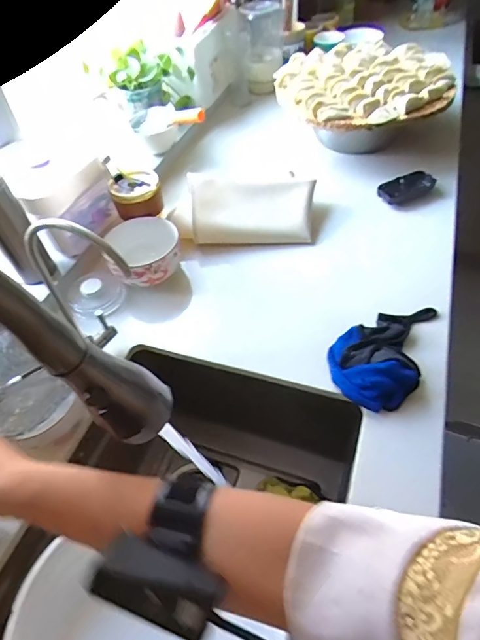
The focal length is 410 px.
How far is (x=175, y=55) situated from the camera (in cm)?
88.8

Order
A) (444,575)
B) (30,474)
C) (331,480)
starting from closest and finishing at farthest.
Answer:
1. (444,575)
2. (30,474)
3. (331,480)

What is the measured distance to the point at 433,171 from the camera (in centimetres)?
86.3

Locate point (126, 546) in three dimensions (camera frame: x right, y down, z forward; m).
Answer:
(-0.063, 0.125, 0.229)

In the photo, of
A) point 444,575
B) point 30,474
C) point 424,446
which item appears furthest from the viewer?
point 424,446

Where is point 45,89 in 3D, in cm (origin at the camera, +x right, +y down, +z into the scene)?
(-39.0, -46.1, 82.9)

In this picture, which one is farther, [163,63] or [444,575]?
[163,63]

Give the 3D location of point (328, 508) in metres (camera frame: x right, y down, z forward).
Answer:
(0.054, 0.115, 0.253)

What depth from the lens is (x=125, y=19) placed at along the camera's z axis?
108.0cm

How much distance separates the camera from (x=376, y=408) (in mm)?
517

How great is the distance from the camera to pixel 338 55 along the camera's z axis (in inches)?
36.68

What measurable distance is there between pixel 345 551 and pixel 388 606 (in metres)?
0.036

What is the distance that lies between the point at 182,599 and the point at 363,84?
2.985 feet

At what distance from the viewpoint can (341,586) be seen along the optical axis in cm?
22.4

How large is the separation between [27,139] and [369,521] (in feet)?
2.658

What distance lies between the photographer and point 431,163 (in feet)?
2.827

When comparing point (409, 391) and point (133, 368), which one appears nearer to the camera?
point (133, 368)

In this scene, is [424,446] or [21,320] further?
[424,446]

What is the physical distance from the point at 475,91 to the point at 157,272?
150.2 cm

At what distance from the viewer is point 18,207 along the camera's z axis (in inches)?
23.68

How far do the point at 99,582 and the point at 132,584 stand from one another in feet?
0.057

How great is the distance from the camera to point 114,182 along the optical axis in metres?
0.718
